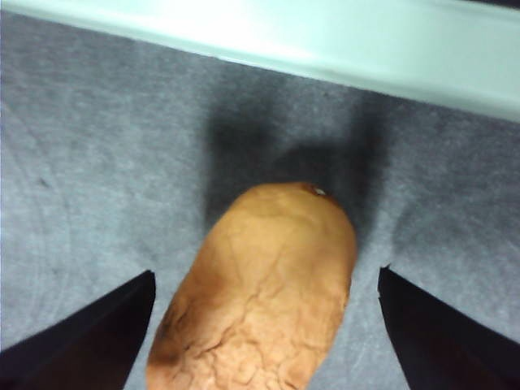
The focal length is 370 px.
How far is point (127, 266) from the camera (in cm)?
15.9
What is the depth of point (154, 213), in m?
0.151
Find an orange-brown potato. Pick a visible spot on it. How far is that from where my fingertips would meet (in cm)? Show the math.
Where the fingertips would meet: pixel (269, 281), depth: about 12.3 cm
Orange-brown potato: pixel (252, 321), depth: about 10.1 cm
Forward = object depth - fingertip depth = 10.1 - 12.3 = -2.2 cm
Right of the fingertips: about -0.5 cm
Down from the fingertips: about 0.5 cm
Straight-line distance = sqrt(forward^2 + right^2 + down^2) = sqrt((-2.2)^2 + (-0.5)^2 + 0.5^2) = 2.3 cm
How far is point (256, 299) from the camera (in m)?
0.099
